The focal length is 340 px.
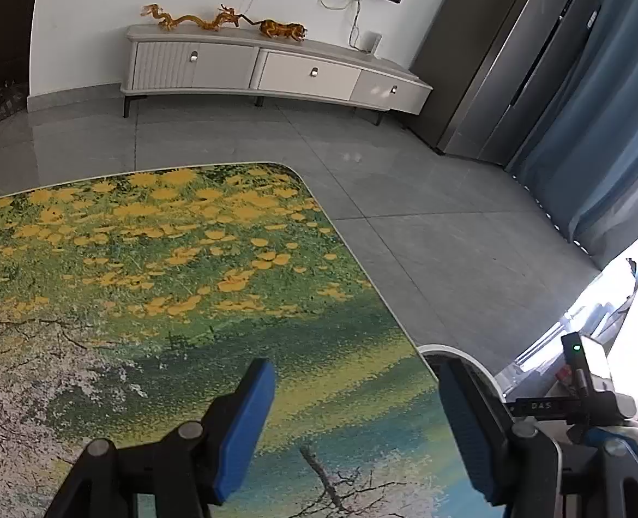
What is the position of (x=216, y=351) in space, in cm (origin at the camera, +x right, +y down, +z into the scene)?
(-7.4, 6.4, 22.5)

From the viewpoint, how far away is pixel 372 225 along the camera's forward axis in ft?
3.999

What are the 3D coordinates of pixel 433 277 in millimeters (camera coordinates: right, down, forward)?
(397, 64, 1117)

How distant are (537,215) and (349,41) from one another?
173.2 centimetres

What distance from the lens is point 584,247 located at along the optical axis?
189.0cm

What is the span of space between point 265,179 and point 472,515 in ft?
1.302

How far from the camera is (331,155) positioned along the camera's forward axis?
1.525m

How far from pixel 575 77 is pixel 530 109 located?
494 mm

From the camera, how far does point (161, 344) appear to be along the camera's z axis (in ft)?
0.707

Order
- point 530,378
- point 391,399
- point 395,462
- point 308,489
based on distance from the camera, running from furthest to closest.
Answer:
point 530,378, point 391,399, point 395,462, point 308,489

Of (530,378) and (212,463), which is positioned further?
(530,378)

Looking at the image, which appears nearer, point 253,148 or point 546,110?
point 253,148

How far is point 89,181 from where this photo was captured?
1.008ft

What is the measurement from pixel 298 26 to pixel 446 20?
1054mm

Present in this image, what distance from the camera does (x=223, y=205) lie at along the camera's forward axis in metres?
0.339

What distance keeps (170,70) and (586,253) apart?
9.257 feet

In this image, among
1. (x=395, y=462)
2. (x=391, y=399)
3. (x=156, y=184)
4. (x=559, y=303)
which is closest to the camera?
(x=395, y=462)

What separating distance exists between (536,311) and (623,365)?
79.6cm

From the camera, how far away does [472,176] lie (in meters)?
1.983

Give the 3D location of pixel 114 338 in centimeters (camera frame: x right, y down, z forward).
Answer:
(-14.9, 5.4, 20.5)

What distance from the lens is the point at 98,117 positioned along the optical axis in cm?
123.5

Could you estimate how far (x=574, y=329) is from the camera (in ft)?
3.891

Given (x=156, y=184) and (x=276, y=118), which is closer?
(x=156, y=184)
